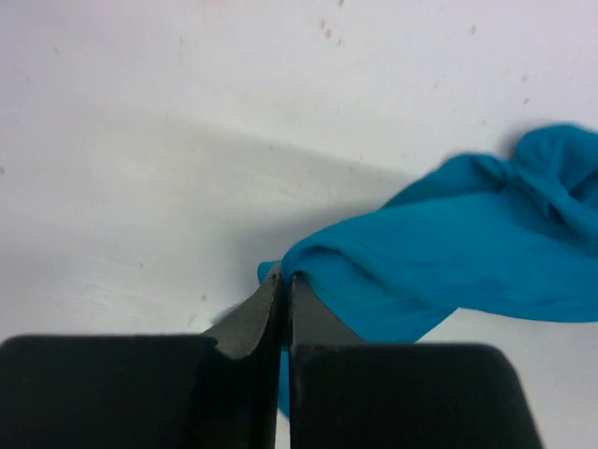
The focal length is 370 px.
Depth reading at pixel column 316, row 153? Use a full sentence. In camera coordinates, pixel column 316, row 153 has a depth of 0.37 m.
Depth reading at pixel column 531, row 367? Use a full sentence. In camera coordinates, pixel column 531, row 367 has a depth of 0.45 m.
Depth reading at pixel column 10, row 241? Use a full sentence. In camera coordinates, pixel column 10, row 241 has a depth of 0.29 m.
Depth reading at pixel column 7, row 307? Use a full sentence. In camera coordinates, pixel column 7, row 307 has a depth of 0.29 m.
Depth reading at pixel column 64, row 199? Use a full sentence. In camera coordinates, pixel column 64, row 199 has a depth of 0.30 m.
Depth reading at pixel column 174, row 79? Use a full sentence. In camera coordinates, pixel column 174, row 79 has a depth of 0.33 m.
